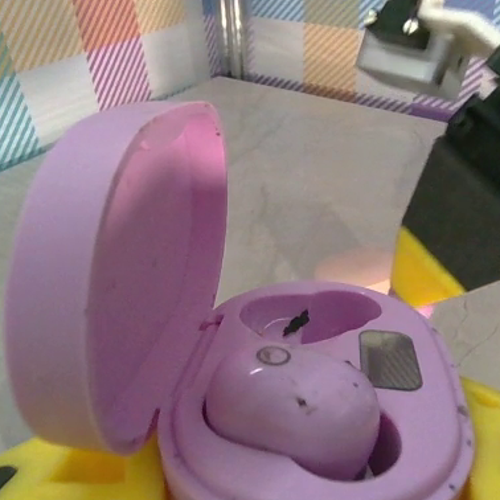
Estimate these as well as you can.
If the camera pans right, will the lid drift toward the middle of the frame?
no

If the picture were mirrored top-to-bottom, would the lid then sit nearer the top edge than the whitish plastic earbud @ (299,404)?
no

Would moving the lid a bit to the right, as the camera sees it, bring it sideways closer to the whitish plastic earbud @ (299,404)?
yes

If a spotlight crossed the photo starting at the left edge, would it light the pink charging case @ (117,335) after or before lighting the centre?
before

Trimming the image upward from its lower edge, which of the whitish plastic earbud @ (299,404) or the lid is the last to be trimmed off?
the lid

